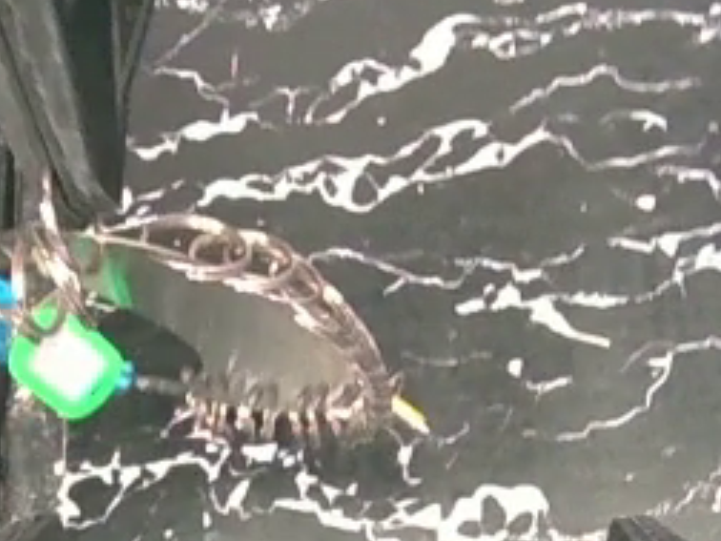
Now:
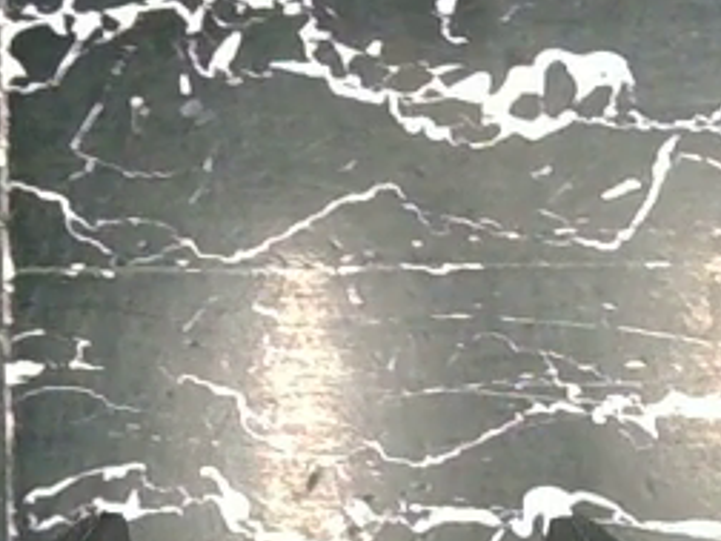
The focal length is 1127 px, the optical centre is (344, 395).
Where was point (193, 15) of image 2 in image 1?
[212, 467]
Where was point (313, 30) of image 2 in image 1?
[305, 476]
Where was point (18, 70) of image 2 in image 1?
[75, 511]
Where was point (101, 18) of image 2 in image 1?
[141, 471]
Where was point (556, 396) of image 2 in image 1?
out of view
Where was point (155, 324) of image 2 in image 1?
out of view
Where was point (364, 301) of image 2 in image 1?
out of view
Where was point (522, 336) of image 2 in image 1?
out of view
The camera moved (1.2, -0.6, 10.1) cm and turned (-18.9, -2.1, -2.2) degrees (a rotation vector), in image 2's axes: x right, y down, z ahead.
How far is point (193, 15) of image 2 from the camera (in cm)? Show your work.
Match in image 1: (212, 467)
Lens distortion: small
Without the rotation = (212, 467) rotated by (18.9, 2.1, 2.2) degrees = (255, 84)
Disparity in y = 84 - 15 = 69 px
Pixels from centre = 84 - 395 = -311 px
Depth = (focal length * move down - pixels from centre * move ahead) / disparity = (1127 * (-0.6) - (-311) * 10.1) / 69 = (-676.2 - (-3141.1)) / 69 = 2464.9 / 69 = 35.7 cm
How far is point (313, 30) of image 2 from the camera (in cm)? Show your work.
Match in image 1: (305, 476)
Lens distortion: small
Without the rotation = (305, 476) rotated by (18.9, 2.1, 2.2) degrees = (350, 97)
Disparity in y = 97 - 30 = 67 px
Pixels from centre = 97 - 395 = -298 px
Depth = (focal length * move down - pixels from centre * move ahead) / disparity = (1127 * (-0.6) - (-298) * 10.1) / 67 = (-676.2 - (-3009.8)) / 67 = 2333.6 / 67 = 34.8 cm
